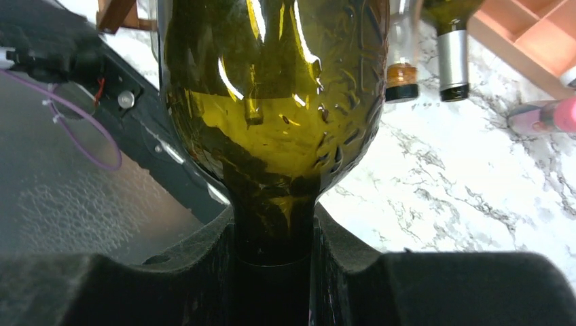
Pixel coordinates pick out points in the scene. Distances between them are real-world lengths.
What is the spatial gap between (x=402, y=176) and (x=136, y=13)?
0.426 m

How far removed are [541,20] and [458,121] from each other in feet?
0.507

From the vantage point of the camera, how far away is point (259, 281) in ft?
0.353

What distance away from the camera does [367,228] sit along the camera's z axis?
0.483 m

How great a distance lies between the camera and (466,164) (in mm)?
456

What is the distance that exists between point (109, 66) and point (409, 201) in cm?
55.3

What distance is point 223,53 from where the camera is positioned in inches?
3.10

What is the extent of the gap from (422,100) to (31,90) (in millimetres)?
681

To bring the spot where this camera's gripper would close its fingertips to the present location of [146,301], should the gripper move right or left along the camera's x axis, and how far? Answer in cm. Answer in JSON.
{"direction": "left", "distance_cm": 1.9}

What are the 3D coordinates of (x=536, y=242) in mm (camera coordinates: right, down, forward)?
(385, 121, 454)

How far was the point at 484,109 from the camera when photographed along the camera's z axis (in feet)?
1.464

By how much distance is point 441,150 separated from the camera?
1.505 ft

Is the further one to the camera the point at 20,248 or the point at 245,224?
the point at 20,248

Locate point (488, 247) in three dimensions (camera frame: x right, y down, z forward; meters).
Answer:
(0.315, 0.131, 0.463)

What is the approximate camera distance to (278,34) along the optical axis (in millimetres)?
76

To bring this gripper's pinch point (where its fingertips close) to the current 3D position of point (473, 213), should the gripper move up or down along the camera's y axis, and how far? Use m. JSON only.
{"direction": "down", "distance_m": 0.058}

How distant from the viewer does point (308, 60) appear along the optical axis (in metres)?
0.079

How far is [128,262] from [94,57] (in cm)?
36.1

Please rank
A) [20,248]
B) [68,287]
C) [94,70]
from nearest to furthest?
[68,287], [94,70], [20,248]

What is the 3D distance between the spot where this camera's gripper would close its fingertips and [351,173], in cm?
34.5

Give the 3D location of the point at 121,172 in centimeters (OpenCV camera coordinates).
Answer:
(-29.9, 1.3, 52.4)

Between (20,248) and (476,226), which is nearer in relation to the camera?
(476,226)

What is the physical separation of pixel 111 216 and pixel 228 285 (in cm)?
53.3

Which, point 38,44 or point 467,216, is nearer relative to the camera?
point 38,44

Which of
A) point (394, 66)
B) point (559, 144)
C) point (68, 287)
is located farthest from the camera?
point (559, 144)

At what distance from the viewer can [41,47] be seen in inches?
15.00

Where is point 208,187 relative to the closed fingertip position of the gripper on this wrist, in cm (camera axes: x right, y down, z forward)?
(-13.4, 2.0, 35.6)
